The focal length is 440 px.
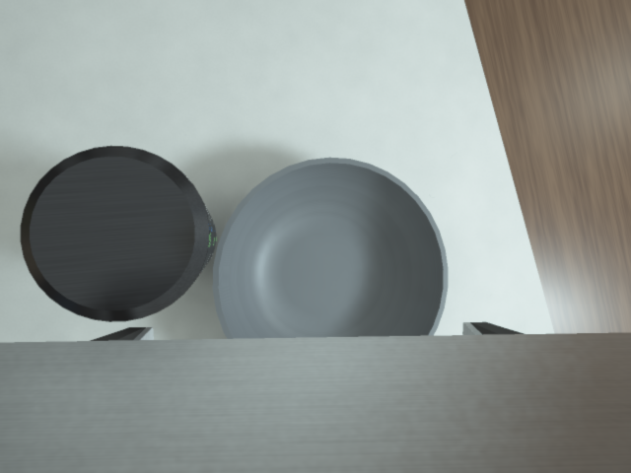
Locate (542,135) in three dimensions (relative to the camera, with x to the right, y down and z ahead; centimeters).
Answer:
(16.1, -7.2, 31.2)

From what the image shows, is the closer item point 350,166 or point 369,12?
point 350,166

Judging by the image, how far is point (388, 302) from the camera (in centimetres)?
27.6

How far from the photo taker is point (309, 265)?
0.272 metres

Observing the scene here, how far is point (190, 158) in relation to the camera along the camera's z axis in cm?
26.2

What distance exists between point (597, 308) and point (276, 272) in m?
0.237

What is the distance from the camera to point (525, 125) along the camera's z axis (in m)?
0.309

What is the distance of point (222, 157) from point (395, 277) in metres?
0.130

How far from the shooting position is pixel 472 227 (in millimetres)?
299

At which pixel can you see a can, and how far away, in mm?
(115, 234), 128 mm

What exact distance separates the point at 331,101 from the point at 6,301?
8.70 inches

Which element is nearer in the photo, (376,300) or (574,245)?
(376,300)

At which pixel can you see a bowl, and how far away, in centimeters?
(330,256), 27.5 centimeters

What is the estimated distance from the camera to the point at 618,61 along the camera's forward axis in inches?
12.82

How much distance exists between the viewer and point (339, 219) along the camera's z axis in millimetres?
276

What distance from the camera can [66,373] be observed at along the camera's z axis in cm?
5.2

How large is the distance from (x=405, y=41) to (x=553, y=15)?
0.117 metres

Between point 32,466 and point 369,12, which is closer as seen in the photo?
point 32,466

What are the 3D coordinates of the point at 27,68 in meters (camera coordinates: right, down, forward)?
(-0.161, -0.094, 0.244)
